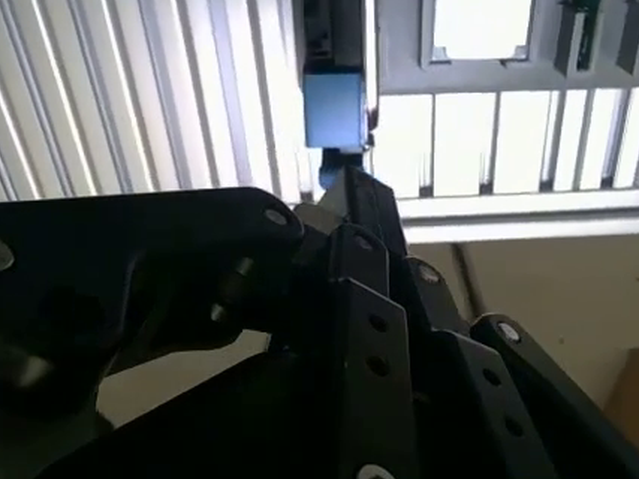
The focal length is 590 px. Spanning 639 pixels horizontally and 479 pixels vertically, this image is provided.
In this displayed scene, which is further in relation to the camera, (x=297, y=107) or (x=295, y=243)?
(x=297, y=107)

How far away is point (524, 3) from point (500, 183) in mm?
119

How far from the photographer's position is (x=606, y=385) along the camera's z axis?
55.88 inches

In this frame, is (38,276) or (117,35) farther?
(117,35)

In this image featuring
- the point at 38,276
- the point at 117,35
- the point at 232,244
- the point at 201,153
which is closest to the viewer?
the point at 38,276

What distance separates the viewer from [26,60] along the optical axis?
0.357 metres

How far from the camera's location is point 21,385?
0.066 meters

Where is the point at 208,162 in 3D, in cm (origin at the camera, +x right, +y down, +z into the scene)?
(-7.2, -5.0, 38.5)

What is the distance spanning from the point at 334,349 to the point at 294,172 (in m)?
0.309

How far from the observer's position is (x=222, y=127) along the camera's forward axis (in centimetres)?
37.1

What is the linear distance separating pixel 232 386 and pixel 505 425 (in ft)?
0.124

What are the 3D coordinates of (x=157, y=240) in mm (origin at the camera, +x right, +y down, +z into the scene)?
(-25, 0, 91)

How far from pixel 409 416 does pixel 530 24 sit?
29.1cm

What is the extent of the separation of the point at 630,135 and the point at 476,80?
0.109m

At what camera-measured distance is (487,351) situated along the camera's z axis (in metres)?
0.100

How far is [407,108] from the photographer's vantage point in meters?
0.358

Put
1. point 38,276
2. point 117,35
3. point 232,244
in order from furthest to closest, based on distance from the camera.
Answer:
point 117,35 → point 232,244 → point 38,276

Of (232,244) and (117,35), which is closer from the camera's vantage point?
(232,244)

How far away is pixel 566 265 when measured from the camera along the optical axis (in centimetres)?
126.4

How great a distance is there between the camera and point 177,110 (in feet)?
1.202

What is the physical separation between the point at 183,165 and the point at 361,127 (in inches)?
8.46

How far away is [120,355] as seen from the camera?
90 millimetres

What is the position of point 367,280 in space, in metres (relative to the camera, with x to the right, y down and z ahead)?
(0.009, 0.007, 0.108)
